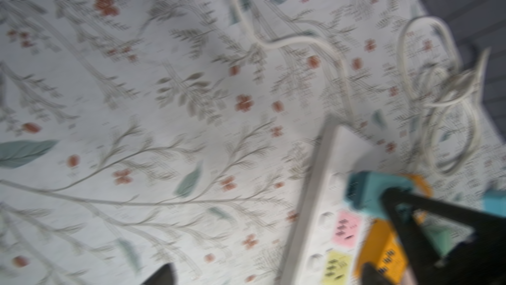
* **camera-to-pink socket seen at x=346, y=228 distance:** 21 centimeters
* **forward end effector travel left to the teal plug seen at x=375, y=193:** 9 centimeters
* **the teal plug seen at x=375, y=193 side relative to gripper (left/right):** right
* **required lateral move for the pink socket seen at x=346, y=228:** right
